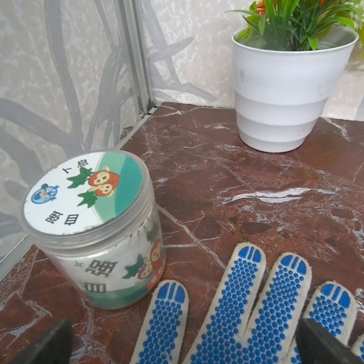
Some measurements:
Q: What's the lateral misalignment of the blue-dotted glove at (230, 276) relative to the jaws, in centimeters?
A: 4.0 cm right
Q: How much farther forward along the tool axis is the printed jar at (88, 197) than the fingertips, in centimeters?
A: 6.9 cm
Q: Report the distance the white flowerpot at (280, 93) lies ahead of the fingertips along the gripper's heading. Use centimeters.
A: 20.2 cm
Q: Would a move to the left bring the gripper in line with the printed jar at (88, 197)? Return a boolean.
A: True
